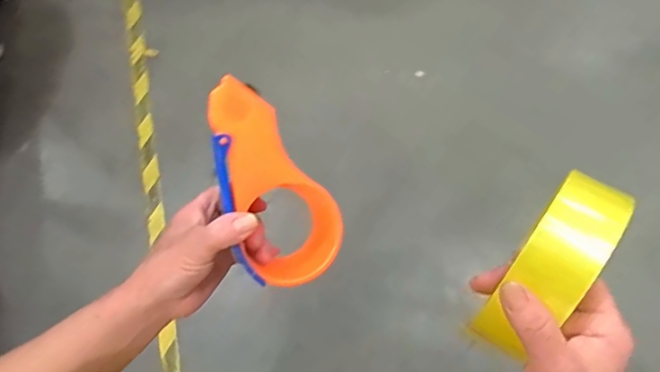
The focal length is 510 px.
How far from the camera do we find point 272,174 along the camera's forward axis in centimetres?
36.0

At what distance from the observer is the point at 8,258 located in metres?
1.462

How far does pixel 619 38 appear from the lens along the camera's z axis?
6.518 ft

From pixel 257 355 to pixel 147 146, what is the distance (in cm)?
76.9

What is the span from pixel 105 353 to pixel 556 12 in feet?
7.355

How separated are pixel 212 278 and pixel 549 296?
239 mm

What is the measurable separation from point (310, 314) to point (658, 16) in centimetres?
168.7

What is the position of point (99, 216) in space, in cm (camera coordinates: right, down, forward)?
(-74.3, 9.7, 159.0)

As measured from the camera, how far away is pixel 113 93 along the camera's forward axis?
1678 millimetres

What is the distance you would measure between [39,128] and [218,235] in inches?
61.70

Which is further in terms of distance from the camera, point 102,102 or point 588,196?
point 102,102

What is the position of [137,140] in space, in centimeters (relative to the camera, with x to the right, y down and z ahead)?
(-61.5, -14.5, 158.9)

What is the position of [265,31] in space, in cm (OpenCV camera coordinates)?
(-24.3, -57.3, 188.6)

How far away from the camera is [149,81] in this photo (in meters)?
1.688

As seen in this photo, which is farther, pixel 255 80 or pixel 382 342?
pixel 255 80

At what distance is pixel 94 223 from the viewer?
1586 millimetres

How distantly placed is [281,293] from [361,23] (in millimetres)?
1294

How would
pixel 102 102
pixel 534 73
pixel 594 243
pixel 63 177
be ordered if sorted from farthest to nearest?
pixel 534 73 → pixel 102 102 → pixel 63 177 → pixel 594 243

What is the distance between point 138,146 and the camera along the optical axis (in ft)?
5.222

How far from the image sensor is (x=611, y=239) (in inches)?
11.55

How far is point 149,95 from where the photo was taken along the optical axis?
1673 mm

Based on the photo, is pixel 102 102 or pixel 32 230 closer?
pixel 32 230

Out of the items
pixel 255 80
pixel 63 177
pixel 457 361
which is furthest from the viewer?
pixel 255 80
